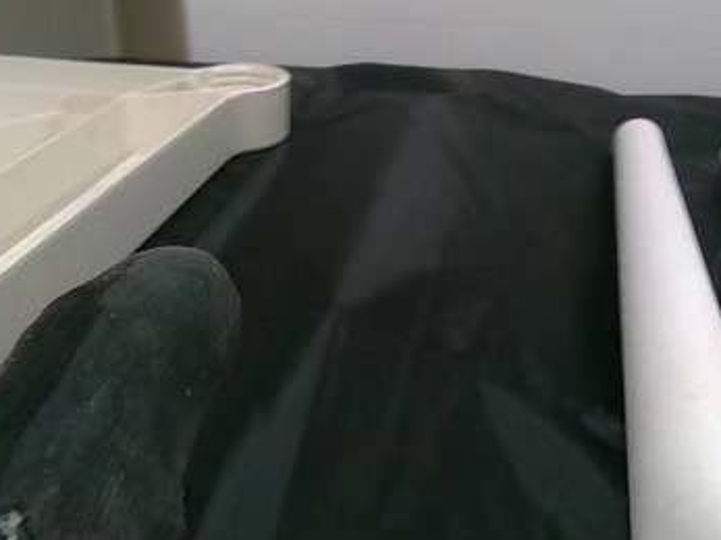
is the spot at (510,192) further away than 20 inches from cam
no
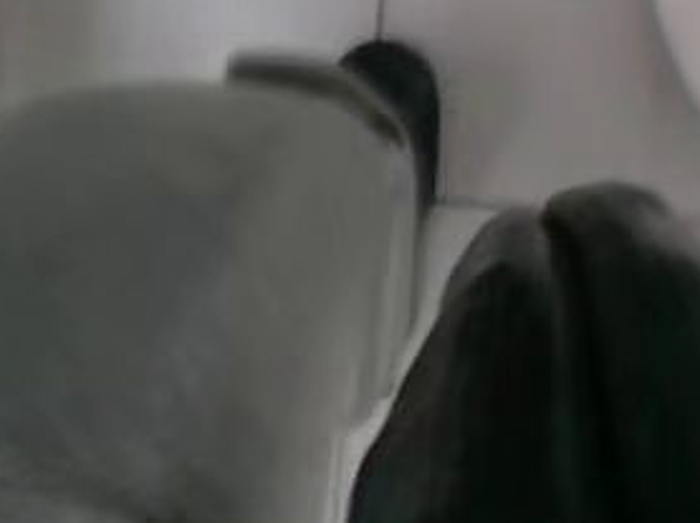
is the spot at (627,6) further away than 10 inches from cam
yes
